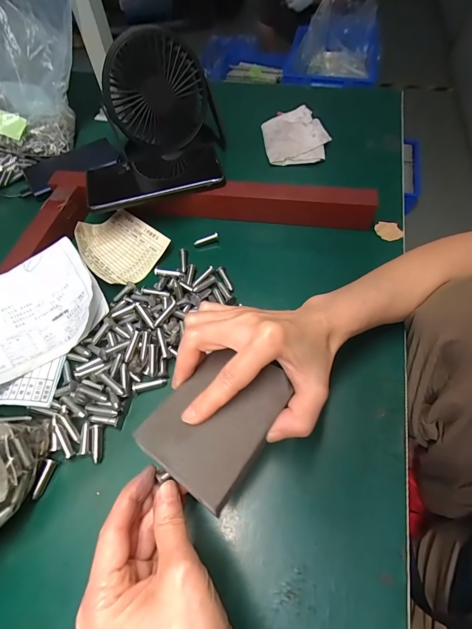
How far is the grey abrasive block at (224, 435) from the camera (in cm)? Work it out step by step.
Opposite edges: (277, 365), (175, 481)
True span ~ 10.1 cm
Apparent span = sqrt((277 - 175)**2 + (481 - 365)**2) = 154 px
Focal length ~ 320 px
Depth = focal length * true span / apparent span = 320 * 10.1 / 154 = 21.0 cm
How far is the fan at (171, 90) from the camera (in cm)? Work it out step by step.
Opposite edges: (163, 27), (163, 154)
True span ~ 16.9 cm
Apparent span = 154 - 27 = 127 px
Depth = focal length * true span / apparent span = 320 * 16.9 / 127 = 42.6 cm
